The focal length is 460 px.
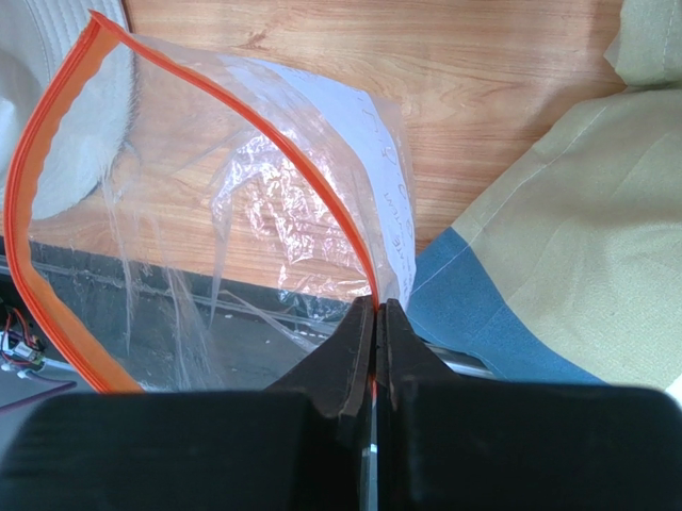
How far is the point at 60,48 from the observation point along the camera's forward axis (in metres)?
0.346

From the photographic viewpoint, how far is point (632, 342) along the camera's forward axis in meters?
0.197

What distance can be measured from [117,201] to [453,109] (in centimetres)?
32.1

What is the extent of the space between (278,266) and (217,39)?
0.187m

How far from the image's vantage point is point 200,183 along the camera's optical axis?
412 millimetres

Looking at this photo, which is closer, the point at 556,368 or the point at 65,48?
the point at 556,368

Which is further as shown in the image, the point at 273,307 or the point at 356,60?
the point at 273,307

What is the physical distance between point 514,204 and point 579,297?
0.221 ft

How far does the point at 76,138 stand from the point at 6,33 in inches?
3.79

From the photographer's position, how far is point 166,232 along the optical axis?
445 millimetres

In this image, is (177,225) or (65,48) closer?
(65,48)

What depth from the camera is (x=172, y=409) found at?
3.5 cm

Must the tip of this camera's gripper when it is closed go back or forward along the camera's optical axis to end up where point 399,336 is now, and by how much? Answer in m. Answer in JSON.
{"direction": "back", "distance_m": 0.043}

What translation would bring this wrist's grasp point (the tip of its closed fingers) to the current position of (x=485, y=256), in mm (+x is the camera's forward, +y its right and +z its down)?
(121, 77, -16)

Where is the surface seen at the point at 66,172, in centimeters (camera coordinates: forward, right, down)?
(43.0, -24.7, -7.5)

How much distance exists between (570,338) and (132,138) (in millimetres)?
373

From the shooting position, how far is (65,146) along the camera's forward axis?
0.412 meters

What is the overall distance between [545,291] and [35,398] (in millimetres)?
659

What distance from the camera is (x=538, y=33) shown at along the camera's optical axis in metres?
0.266

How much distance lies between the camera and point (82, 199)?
45.0cm

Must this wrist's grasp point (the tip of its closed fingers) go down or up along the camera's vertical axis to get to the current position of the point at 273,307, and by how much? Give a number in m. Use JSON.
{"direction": "down", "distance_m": 0.032}

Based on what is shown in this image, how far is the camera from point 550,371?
0.238 m

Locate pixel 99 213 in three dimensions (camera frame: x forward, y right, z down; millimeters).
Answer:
(455, -230, -40)

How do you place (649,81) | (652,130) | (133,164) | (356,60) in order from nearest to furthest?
(652,130) < (649,81) < (356,60) < (133,164)

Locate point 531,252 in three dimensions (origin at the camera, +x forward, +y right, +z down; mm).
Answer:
(233, 100, -1)

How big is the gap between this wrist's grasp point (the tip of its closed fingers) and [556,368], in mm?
140

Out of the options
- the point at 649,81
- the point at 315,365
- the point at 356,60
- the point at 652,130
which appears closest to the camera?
the point at 315,365
